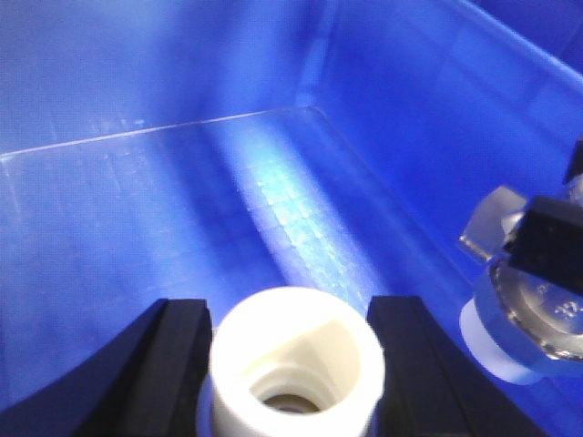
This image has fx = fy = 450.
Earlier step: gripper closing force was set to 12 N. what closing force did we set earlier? The closing force was set to 12 N.
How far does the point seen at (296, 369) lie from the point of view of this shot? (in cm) approximately 10.6 centimeters
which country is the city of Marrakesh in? Morocco
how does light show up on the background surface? a bright, glossy streak
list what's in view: white round piece with a hole, shiny silver part, black gripper fingers, blue bin
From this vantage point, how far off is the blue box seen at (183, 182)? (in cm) approximately 35.7 centimeters
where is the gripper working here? inside a blue bin
